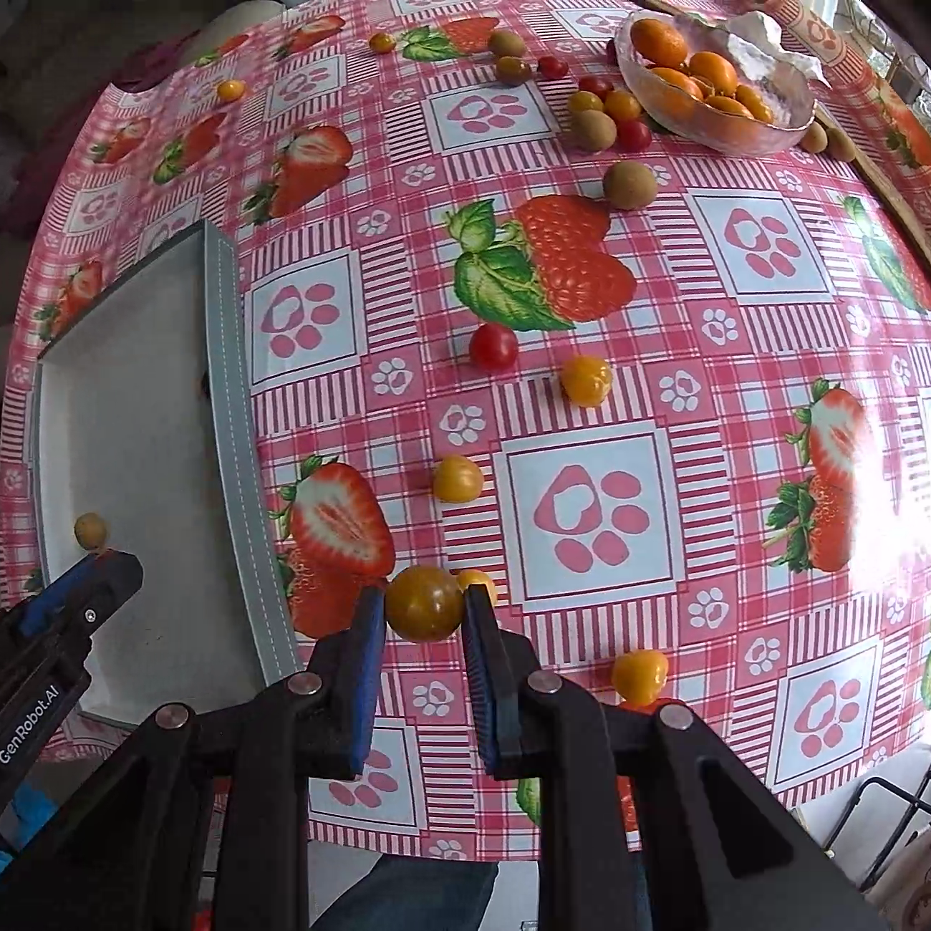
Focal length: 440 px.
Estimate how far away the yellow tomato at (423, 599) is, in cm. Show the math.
Real size ≈ 2.1 cm
Edges: (423, 566), (423, 641)
Size in pixels = 641 - 566 = 75 px
Depth = focal length * real size / size in pixels = 440 * 2.1 / 75 = 12.3 cm
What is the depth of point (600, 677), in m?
0.168
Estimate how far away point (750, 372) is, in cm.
15.4
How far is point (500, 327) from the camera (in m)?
0.173
